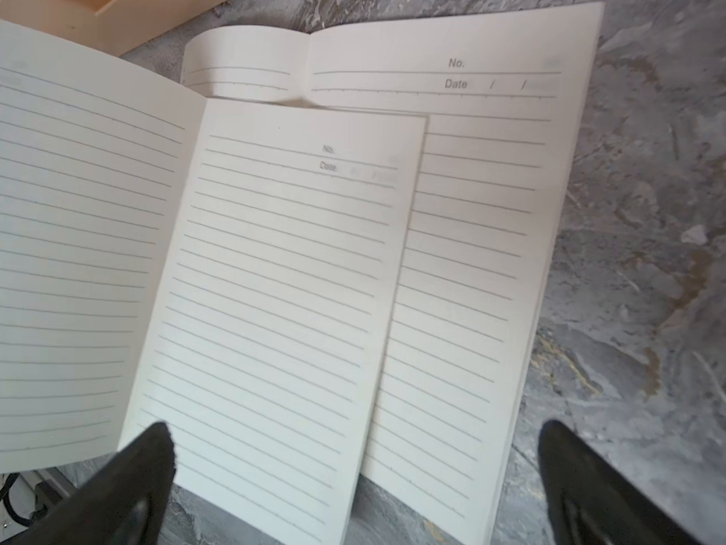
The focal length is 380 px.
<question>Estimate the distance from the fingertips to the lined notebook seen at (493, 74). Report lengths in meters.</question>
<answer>Approx. 0.138 meters</answer>
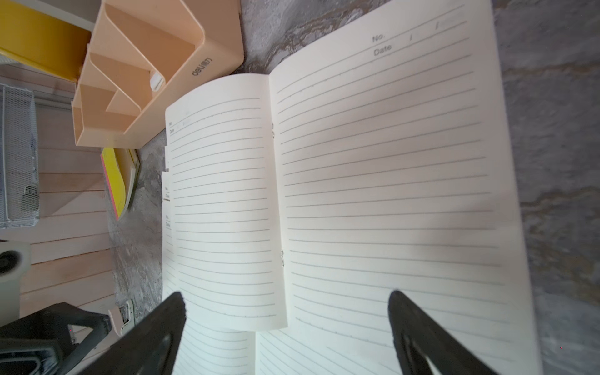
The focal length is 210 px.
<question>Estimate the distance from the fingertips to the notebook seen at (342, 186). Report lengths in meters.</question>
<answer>Approx. 0.085 meters</answer>
